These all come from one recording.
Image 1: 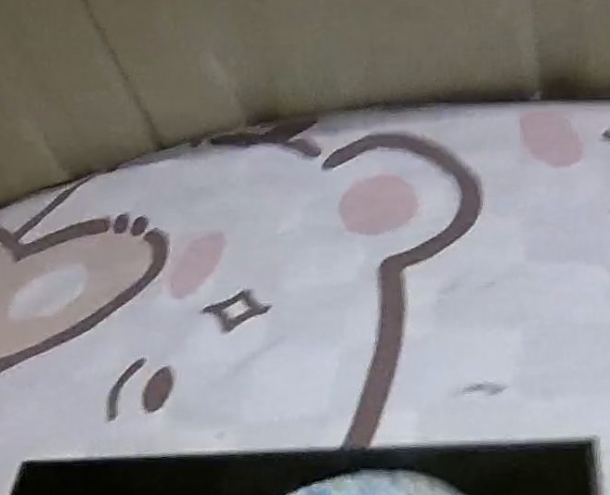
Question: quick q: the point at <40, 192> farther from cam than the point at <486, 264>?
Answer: Yes.

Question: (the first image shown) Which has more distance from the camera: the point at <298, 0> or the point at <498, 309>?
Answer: The point at <298, 0> is the farther one.

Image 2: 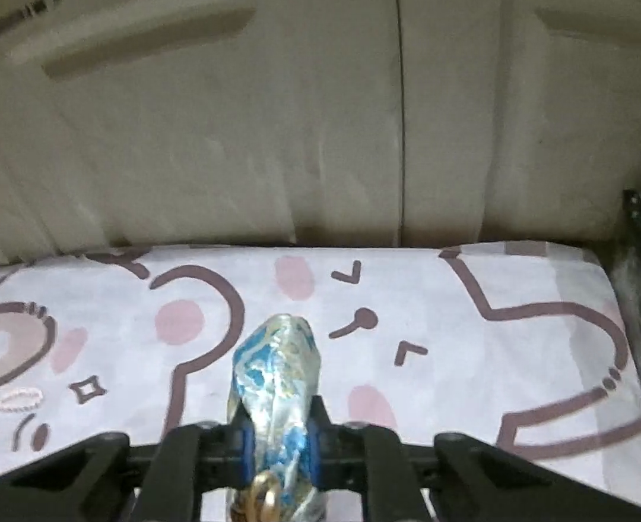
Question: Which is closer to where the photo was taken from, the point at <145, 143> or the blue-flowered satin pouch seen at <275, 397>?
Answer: It's the blue-flowered satin pouch seen at <275, 397>.

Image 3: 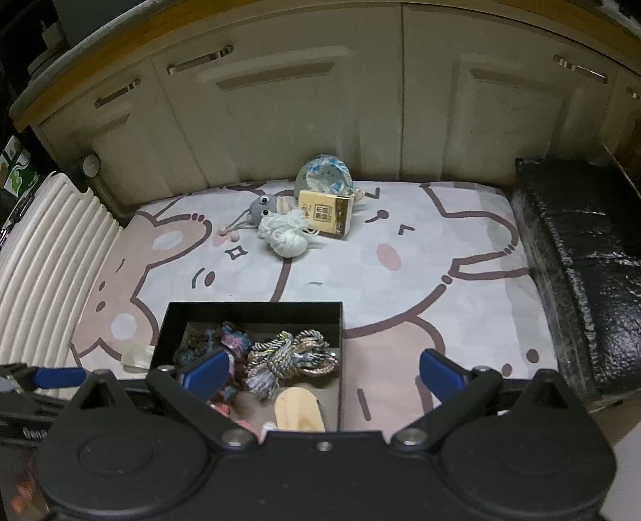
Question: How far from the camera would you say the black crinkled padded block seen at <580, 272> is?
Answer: 25.3 cm, roughly.

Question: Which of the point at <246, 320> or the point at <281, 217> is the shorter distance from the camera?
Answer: The point at <246, 320> is closer to the camera.

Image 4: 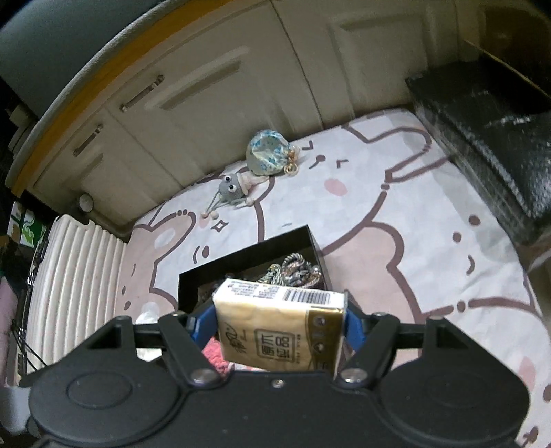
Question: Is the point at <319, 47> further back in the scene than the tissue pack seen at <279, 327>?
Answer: Yes.

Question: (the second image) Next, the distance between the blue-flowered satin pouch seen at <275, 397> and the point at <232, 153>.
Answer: Around 24.3 cm.

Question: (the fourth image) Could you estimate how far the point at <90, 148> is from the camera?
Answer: 40.7 cm or so.

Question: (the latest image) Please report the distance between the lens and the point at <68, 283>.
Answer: Maybe 39.1 cm.

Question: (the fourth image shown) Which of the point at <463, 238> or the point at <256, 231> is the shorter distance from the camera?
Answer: The point at <463, 238> is closer.

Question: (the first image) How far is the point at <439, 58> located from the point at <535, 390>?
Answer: Around 21.3 cm, point to point.

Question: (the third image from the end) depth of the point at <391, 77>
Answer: The depth is 27.1 cm.

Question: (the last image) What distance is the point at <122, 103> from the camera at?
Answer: About 35.3 cm.

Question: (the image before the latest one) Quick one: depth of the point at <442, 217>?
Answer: Roughly 41.1 cm from the viewpoint.

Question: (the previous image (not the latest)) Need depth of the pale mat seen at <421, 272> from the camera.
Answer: The camera is 36.6 cm from the pale mat seen at <421, 272>.

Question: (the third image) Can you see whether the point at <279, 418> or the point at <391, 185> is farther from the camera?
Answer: Probably the point at <391, 185>.

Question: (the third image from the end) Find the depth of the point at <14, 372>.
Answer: I'd estimate 31.5 cm.

